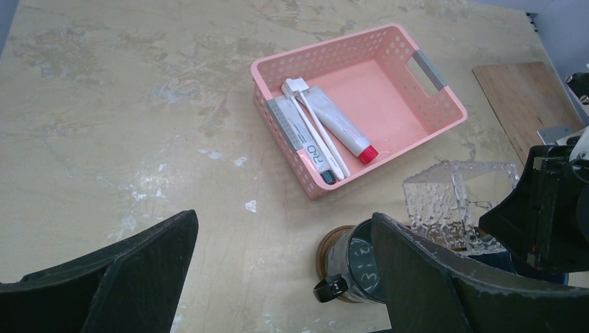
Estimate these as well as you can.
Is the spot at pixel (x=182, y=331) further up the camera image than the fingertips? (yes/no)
No.
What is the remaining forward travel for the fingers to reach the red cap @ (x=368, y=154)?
About 24.9 cm.
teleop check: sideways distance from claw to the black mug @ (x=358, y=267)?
Right 6.9 cm.
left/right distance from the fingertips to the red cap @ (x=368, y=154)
Right 11.7 cm.
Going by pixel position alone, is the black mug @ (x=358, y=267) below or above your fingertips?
Below.
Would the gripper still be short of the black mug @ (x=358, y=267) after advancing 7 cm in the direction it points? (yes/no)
No.
